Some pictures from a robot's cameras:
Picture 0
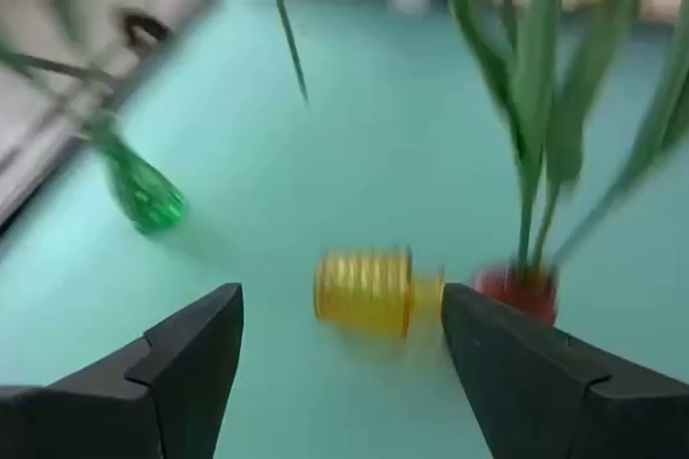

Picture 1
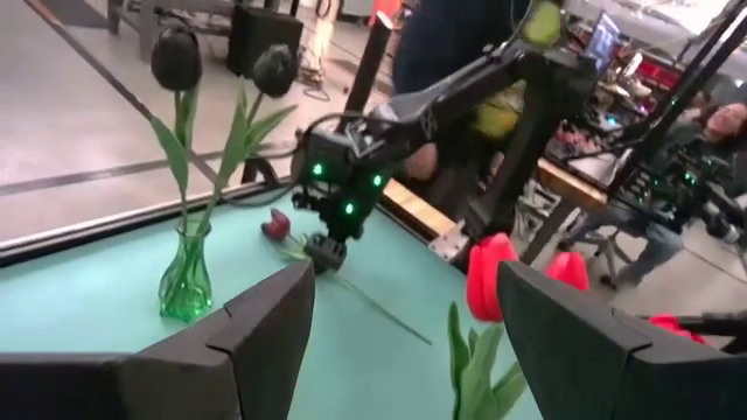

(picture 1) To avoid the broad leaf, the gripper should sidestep right.
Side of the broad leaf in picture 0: right.
